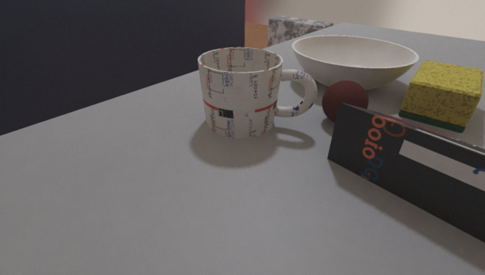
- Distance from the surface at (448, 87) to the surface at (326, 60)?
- about 7.1in
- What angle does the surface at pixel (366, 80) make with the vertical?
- about 36°
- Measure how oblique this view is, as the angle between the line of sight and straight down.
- about 57°
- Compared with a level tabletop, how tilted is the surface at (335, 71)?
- about 63°
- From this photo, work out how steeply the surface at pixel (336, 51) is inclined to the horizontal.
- about 51°
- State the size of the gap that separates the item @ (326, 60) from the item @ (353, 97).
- about 1.1in
